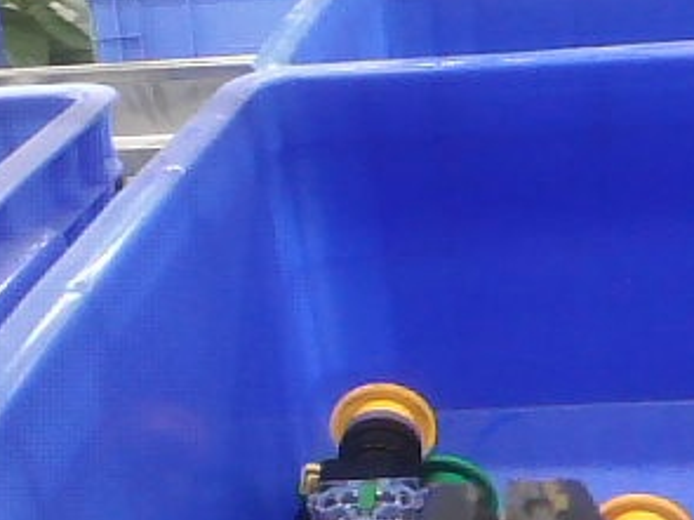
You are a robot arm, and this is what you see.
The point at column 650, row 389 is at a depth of 48 centimeters.
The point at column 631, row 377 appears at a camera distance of 48 centimeters.
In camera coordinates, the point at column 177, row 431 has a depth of 34 centimeters.
